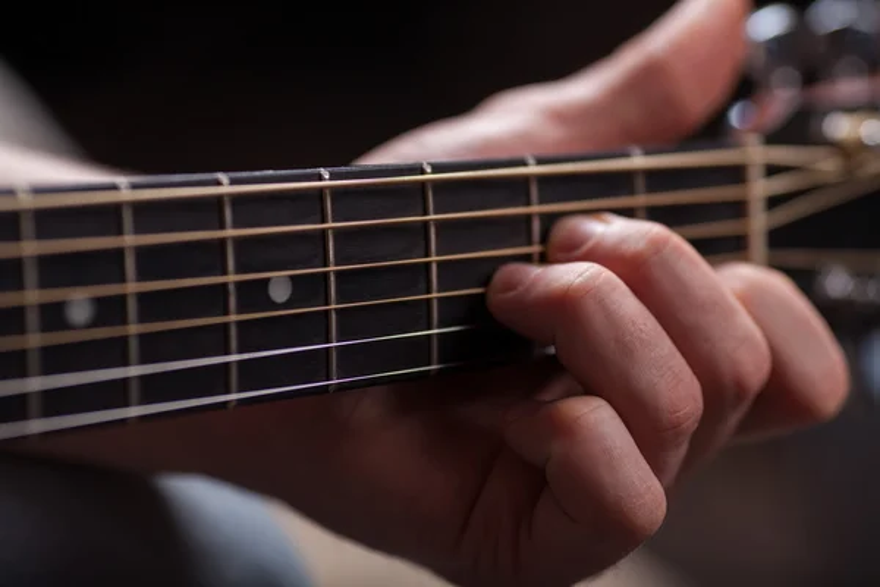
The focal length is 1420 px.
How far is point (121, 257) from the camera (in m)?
0.30
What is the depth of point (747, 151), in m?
0.43
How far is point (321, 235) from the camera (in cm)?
32.5
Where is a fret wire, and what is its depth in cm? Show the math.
Position in the image: (30, 310)
Opposite edges: (27, 190), (33, 430)
Span in the image = sqrt((33 - 27)**2 + (430 - 190)**2) = 240 px
True span ~ 4.9 cm
Distance from the camera = focal length * true span / span in the image = 1420 * 4.9 / 240 = 29.0 cm
